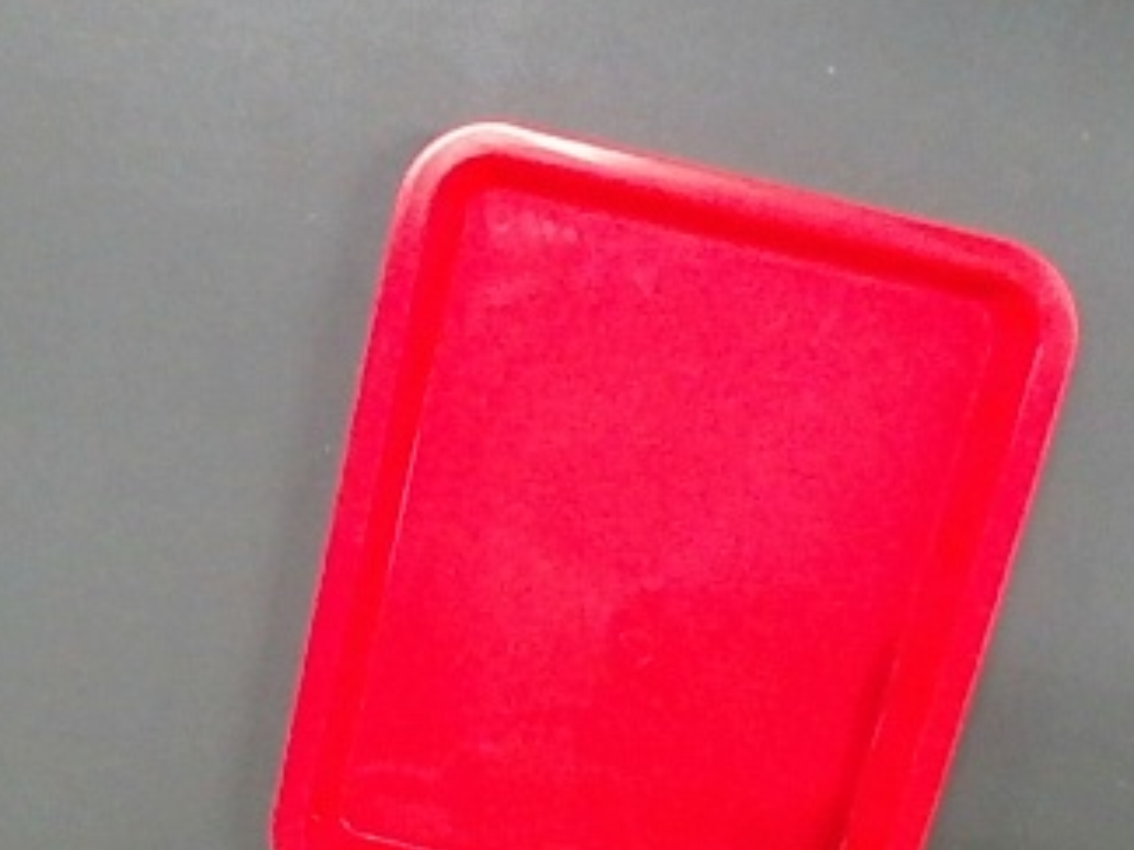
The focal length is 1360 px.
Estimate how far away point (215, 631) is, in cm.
58.0
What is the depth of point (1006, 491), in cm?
53.6
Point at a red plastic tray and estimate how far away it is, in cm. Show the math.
Position in the image: (701, 431)
Edge pixels: (341, 500), (982, 646)
Span in the image = √((982 − 341)² + (646 − 500)²) = 657 px
Physical span ≈ 26.4 cm
Depth = focal length × physical span / span in the image = 1360 × 26.4 / 657 = 54.6 cm
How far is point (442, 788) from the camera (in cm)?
58.8
